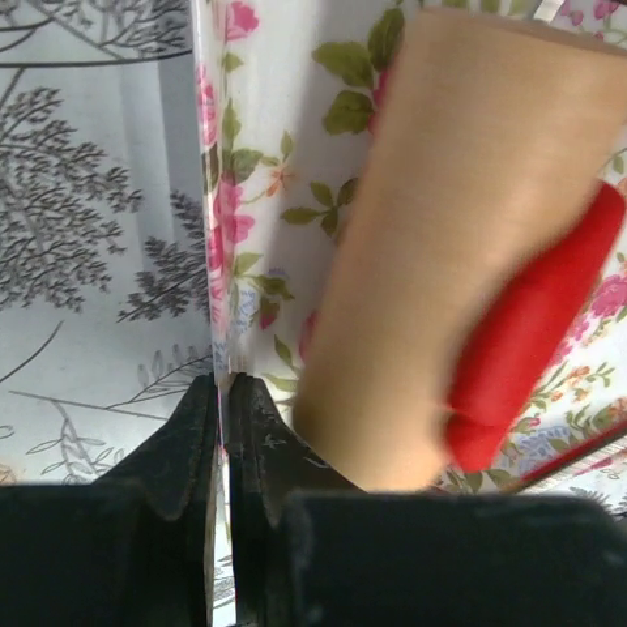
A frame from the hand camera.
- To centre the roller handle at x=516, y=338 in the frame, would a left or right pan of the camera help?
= right
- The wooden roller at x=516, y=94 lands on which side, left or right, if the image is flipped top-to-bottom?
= right
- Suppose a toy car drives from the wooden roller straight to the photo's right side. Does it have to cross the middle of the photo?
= no
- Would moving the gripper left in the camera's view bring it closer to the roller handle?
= no
